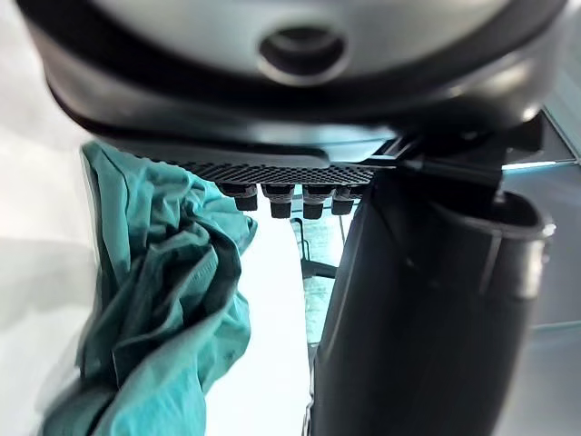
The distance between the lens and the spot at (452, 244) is 4.5cm.
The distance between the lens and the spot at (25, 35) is 15.5cm.
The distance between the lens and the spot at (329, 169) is 7.1cm.
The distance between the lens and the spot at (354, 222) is 6.7cm.
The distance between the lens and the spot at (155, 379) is 15.2cm.
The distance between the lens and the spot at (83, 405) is 14.6cm.
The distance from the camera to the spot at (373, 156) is 6.0cm.
